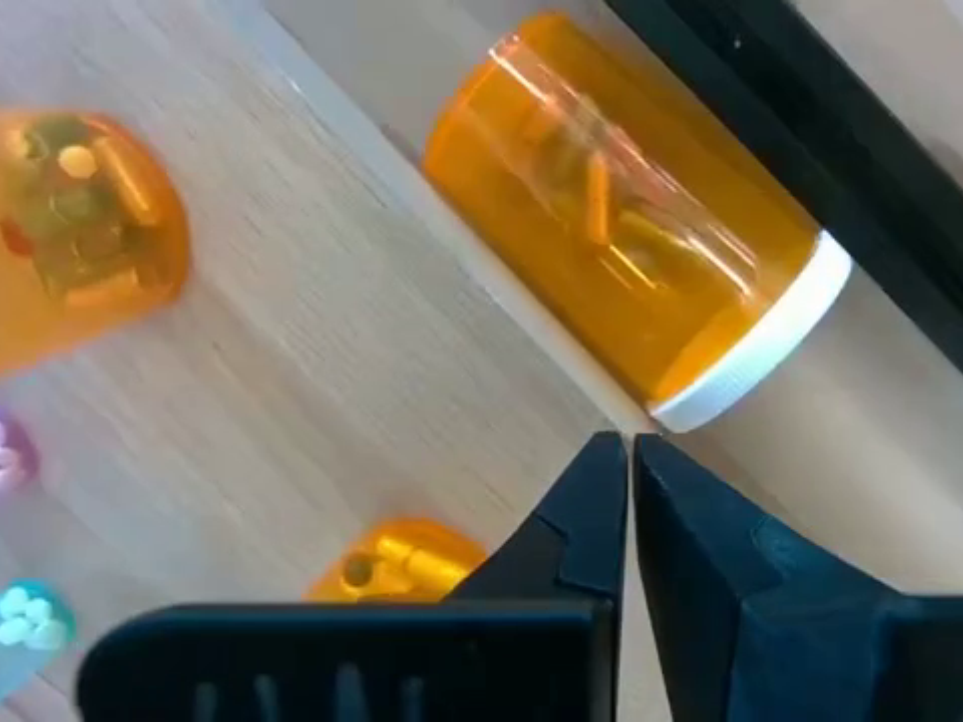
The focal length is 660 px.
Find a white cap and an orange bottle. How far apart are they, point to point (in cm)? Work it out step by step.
White cap: pixel (687, 414), depth ~ 12.4 cm
Orange bottle: pixel (85, 283), depth ~ 13.2 cm
Offset across the image ~ 12.3 cm
Depth offset = 13.2 - 12.4 = 0.8 cm
Total distance = sqrt(offset across the image**2 + depth offset**2) = sqrt(12.3**2 + 0.8**2) = 12.3 cm
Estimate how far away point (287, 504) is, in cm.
15.0
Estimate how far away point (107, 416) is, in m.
0.15
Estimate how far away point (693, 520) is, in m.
0.08
